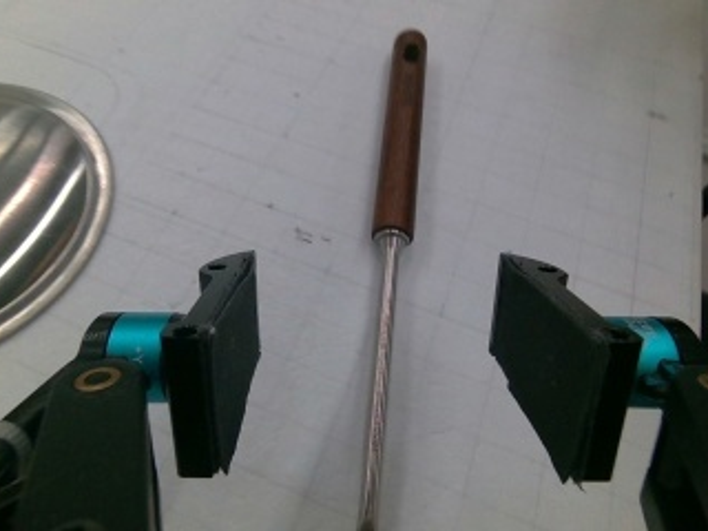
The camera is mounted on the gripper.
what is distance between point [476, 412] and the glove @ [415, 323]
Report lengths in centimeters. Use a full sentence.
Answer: I can't tell, because I don't see any glove.
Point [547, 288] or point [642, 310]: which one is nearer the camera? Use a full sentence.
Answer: Comparing point [547, 288] and point [642, 310], the smaller distance from the camera belongs to point [547, 288].
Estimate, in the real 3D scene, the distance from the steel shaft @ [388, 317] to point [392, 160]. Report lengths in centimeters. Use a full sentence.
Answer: The steel shaft @ [388, 317] and point [392, 160] are 6.8 cm apart.
